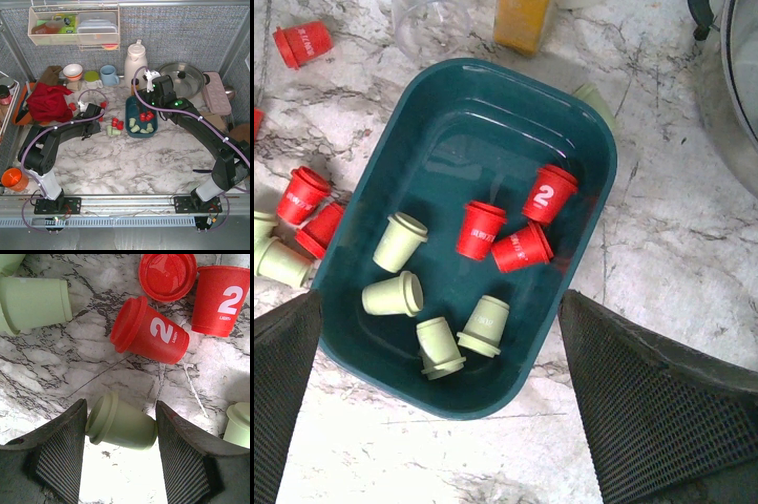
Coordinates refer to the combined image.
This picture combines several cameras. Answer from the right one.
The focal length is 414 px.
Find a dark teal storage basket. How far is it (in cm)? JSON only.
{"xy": [570, 137], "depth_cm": 32.9}
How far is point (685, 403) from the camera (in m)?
0.071
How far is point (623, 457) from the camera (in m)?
0.096
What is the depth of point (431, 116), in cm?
34.7
